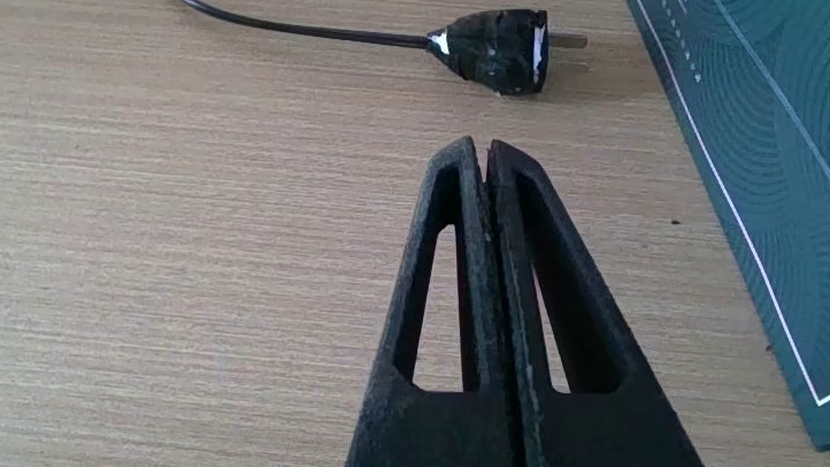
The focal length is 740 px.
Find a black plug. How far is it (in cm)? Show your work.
Pixel: (491, 45)
Endpoints: (506, 9), (506, 94)
Apparent size = 94 - 9 = 85 px
Physical size ≈ 3.0 cm
Distance = focal length × physical size / apparent size = 740 × 3.0 / 85 = 26.1 cm
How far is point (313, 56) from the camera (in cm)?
28.3
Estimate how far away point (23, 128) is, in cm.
26.3
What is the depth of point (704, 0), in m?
0.234
